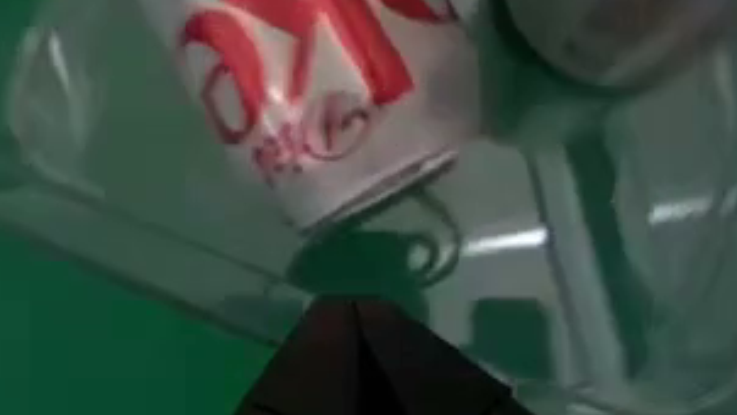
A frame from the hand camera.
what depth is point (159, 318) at 229 millimeters
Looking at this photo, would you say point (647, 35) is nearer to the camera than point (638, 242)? Yes
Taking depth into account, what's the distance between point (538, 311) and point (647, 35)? 82 millimeters
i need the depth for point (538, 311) 231 millimeters
